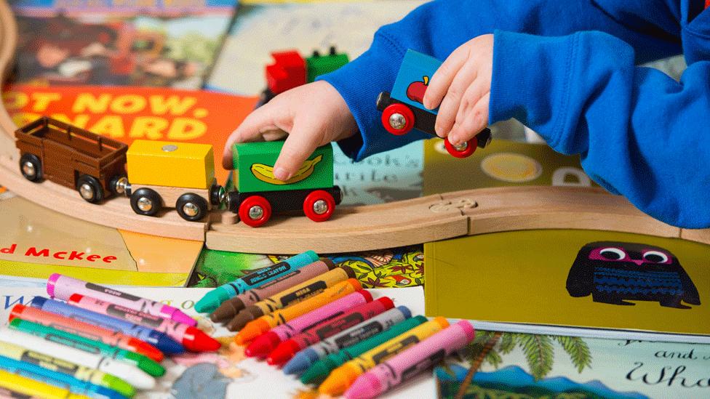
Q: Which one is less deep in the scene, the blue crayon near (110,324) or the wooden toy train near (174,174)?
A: blue crayon
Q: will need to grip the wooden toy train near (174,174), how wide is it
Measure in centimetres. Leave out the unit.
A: 4.1
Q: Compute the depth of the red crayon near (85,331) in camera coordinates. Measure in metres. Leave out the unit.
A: 0.644
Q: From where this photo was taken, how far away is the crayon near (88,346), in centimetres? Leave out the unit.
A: 63.2
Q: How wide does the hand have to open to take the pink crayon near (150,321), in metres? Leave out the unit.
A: 0.007
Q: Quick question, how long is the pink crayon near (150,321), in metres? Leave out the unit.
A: 0.087
